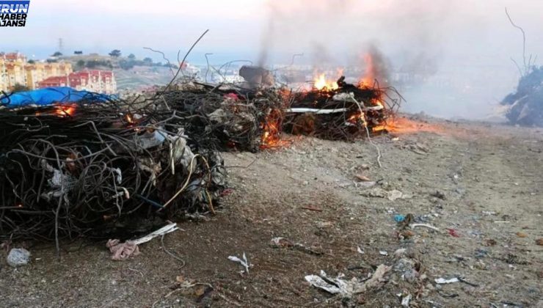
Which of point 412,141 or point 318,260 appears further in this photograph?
point 412,141

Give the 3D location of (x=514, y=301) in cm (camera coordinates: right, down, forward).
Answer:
(193, 117, 320)

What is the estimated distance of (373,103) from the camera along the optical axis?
10.9 m

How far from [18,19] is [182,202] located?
595 cm

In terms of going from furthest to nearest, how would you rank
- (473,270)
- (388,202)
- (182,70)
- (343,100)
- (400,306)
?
(343,100) > (182,70) > (388,202) > (473,270) > (400,306)

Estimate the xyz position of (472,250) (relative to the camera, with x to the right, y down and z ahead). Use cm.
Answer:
(208, 99, 416)

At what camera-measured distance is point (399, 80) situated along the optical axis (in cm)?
1825

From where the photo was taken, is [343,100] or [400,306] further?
[343,100]

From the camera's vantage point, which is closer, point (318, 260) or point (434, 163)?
point (318, 260)

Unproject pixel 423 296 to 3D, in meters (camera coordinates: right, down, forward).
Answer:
(1.20, 1.13, 3.19)

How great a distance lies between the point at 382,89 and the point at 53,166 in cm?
955

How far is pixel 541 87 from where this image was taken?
14930mm

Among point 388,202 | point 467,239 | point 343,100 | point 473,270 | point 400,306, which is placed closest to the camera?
point 400,306

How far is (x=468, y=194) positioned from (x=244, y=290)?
460cm

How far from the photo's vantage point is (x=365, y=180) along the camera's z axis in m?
6.79

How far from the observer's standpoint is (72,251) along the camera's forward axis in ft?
12.0

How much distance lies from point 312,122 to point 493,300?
6.80m

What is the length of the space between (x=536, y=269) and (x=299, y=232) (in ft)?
7.42

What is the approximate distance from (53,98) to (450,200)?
6.24 metres

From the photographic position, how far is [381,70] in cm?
1401

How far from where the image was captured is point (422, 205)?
222 inches

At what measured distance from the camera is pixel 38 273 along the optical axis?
3342 millimetres

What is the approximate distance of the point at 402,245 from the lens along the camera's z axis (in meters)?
4.16
